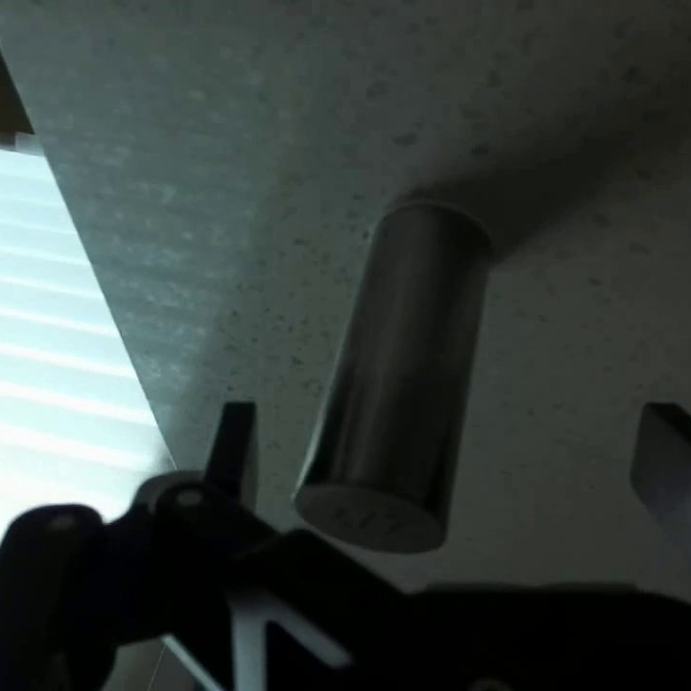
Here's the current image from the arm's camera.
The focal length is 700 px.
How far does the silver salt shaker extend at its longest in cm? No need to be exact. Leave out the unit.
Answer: 8
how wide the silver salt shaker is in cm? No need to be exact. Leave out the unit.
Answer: 3
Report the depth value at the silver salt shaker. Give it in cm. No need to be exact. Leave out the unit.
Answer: 15
